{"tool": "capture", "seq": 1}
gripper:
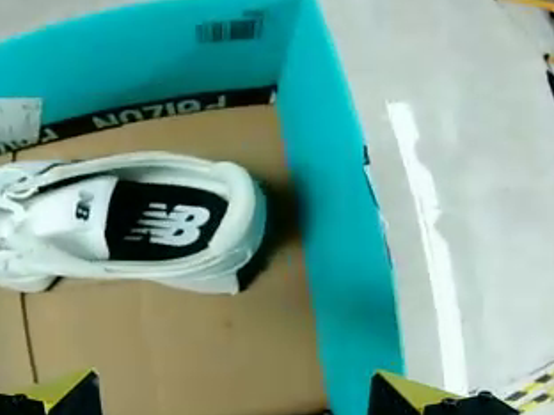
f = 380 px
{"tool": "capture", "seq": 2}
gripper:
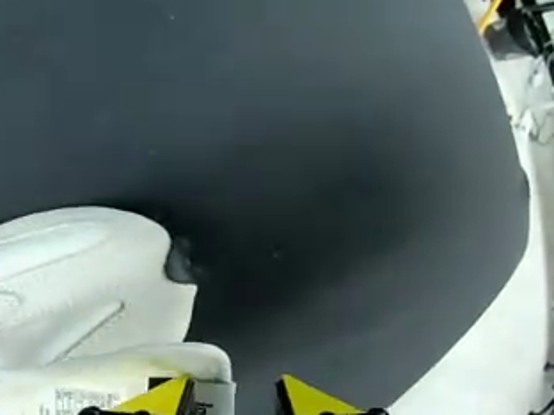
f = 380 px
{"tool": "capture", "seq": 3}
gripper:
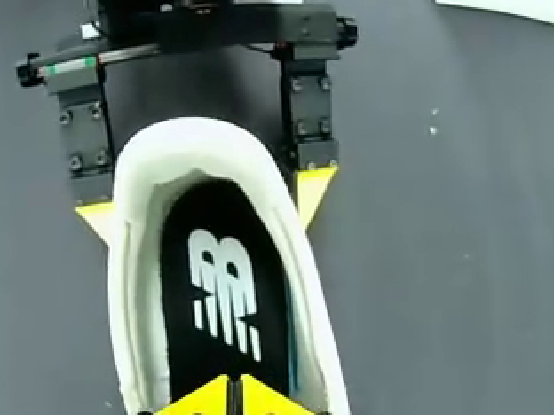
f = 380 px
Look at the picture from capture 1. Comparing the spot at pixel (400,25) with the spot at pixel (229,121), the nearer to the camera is the spot at pixel (229,121).
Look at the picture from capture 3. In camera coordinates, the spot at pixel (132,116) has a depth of 0.2 m.
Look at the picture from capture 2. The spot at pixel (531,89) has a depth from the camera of 1.9 m.
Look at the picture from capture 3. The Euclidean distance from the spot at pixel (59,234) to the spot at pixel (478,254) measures 0.3 m.
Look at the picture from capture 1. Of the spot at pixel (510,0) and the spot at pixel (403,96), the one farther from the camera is the spot at pixel (510,0).
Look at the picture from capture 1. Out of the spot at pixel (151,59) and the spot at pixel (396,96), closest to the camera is the spot at pixel (151,59).
